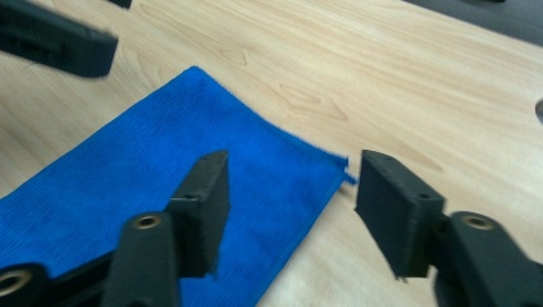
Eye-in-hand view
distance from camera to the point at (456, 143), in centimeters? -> 19.5 cm
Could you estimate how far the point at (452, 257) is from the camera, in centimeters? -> 5.9 cm
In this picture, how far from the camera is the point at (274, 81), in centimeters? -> 23.0 cm
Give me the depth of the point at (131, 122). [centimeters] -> 19.5 cm
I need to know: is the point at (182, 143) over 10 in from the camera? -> No
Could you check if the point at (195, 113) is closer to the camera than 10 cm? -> No
